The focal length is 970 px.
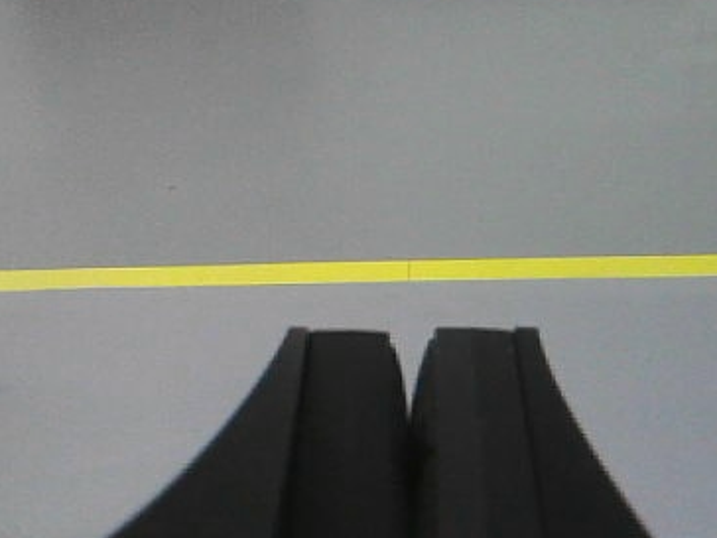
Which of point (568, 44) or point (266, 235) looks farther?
point (568, 44)

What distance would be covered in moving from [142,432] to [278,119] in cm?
84.6

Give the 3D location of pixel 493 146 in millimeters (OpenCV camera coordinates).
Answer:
(259, -233, 1859)

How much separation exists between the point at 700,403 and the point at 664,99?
85.3cm

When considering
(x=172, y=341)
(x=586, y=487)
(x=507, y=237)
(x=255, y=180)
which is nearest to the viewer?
(x=586, y=487)

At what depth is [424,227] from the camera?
1666 millimetres

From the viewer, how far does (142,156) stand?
1.926 m

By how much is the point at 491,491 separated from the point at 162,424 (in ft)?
4.278

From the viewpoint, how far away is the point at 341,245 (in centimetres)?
164.7

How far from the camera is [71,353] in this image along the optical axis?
58.47 inches

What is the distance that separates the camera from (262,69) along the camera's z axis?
2193 millimetres

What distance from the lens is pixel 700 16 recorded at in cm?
226.3

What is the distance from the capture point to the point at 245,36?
2341 mm

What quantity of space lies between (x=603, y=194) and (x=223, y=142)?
751 millimetres

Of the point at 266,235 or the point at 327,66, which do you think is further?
the point at 327,66

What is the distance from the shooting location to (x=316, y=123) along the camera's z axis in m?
1.981

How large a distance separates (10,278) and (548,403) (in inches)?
64.52

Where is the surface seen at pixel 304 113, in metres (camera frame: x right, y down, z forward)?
(-0.113, -0.322, 2.015)

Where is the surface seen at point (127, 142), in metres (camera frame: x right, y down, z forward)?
(-0.462, -0.253, 1.975)

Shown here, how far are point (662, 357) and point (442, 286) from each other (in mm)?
349

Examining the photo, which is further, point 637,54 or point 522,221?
point 637,54

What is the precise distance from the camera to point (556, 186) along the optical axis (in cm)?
173.6

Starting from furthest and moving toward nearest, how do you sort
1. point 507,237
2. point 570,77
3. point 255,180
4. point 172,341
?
point 570,77 → point 255,180 → point 507,237 → point 172,341
